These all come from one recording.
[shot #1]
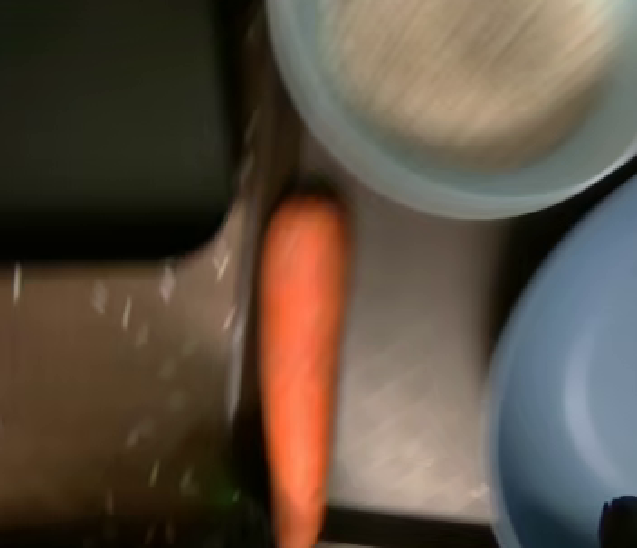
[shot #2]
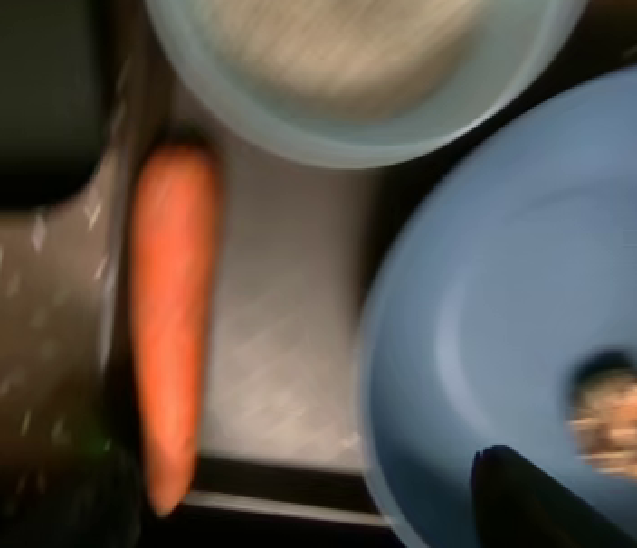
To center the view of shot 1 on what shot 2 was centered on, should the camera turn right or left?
Right.
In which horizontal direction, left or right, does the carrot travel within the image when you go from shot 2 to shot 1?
Right.
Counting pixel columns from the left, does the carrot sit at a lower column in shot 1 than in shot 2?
No.
